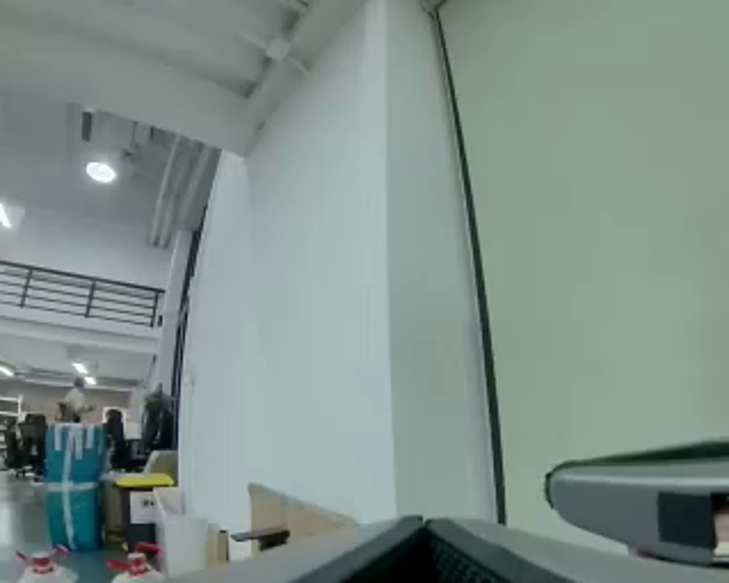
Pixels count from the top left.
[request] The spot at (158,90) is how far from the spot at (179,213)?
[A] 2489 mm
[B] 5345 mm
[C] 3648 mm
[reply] B
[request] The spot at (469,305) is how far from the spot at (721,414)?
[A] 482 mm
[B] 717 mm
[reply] A
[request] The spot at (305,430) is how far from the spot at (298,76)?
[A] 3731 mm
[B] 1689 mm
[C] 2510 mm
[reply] B
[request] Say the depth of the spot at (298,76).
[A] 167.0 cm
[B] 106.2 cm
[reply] A
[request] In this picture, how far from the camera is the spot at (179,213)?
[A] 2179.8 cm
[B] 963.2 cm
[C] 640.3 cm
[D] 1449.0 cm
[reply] C
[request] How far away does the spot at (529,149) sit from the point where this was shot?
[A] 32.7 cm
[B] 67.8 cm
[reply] B
